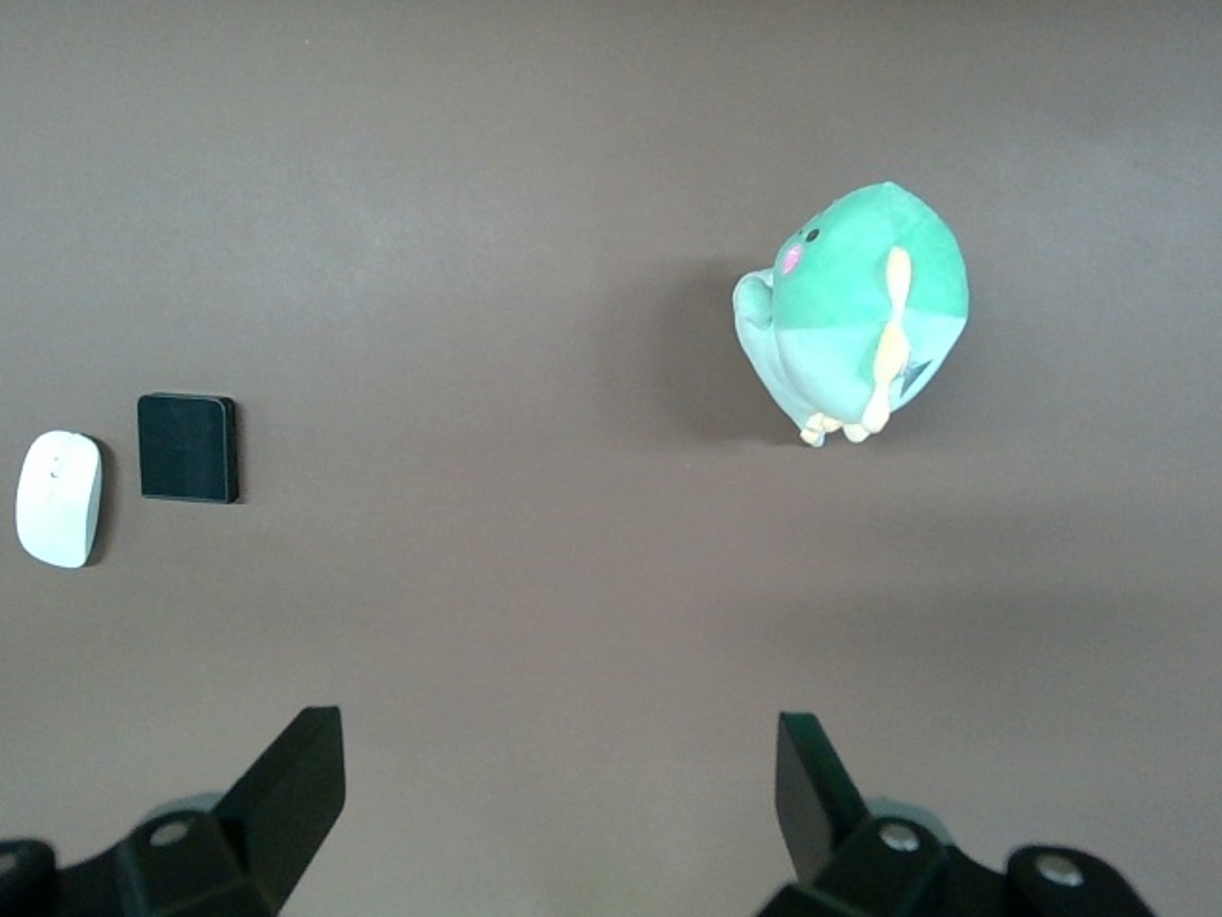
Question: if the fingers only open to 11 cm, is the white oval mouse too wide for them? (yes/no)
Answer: no

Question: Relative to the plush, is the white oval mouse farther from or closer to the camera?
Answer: farther

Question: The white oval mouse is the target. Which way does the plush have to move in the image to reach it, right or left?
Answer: left

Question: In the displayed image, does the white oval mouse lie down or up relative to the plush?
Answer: down

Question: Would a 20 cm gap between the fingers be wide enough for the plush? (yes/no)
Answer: yes

